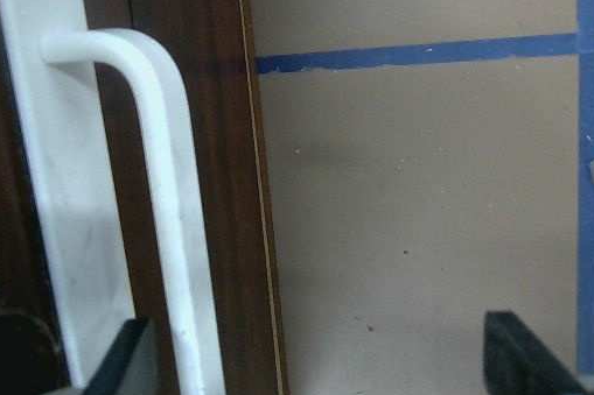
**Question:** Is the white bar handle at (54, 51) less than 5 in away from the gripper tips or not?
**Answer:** yes

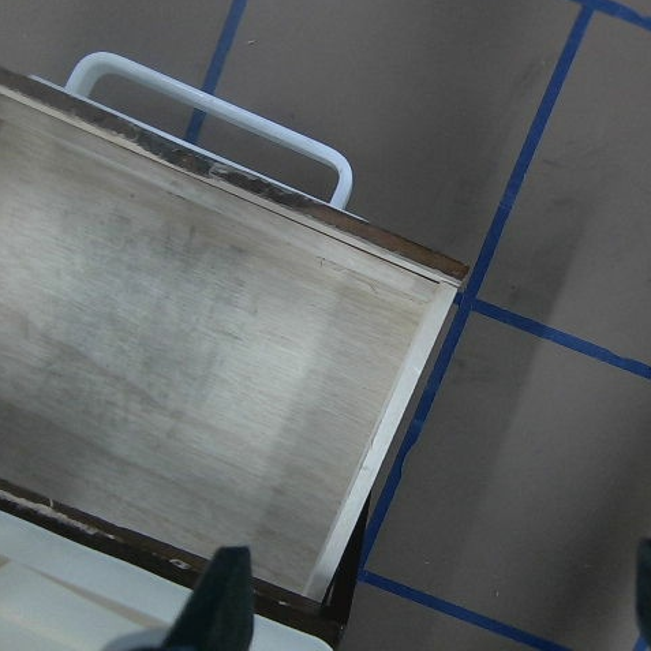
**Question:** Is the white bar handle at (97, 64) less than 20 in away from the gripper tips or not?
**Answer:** yes

